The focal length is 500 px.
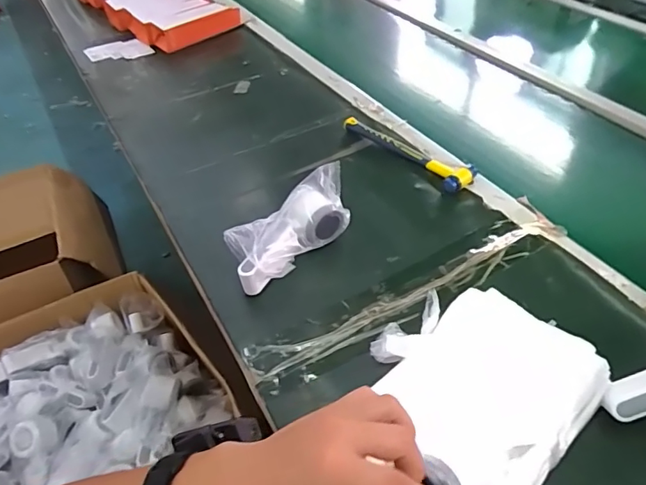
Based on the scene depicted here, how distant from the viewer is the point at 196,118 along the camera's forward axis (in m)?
0.933

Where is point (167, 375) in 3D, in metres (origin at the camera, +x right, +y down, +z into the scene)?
(-0.282, 0.240, 0.904)

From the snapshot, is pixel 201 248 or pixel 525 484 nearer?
pixel 525 484

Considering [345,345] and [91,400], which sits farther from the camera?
[91,400]

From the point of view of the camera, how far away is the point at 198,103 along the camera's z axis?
3.190 feet

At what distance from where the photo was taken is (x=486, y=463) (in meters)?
0.415

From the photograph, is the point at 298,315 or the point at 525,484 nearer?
the point at 525,484

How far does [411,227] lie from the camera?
0.685 meters

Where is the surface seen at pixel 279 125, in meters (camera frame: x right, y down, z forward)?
(-0.078, -0.208, 0.892)

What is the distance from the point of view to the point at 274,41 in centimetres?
121.0

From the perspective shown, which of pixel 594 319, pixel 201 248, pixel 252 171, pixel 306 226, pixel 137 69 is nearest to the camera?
pixel 594 319

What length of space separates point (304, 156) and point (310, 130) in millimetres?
75

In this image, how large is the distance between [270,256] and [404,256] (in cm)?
17.6

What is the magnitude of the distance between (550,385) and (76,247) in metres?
1.257

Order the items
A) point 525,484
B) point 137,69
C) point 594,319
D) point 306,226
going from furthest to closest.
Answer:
point 137,69
point 306,226
point 594,319
point 525,484

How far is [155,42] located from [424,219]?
0.819 m

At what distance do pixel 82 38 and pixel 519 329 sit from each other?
1202 millimetres

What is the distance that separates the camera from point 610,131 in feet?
5.556

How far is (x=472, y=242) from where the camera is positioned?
0.655m

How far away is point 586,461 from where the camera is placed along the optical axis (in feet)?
1.487

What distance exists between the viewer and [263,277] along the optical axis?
0.597m

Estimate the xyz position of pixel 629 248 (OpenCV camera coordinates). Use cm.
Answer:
(101.2, 2.0, 165.3)

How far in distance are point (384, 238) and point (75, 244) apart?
1.016 meters
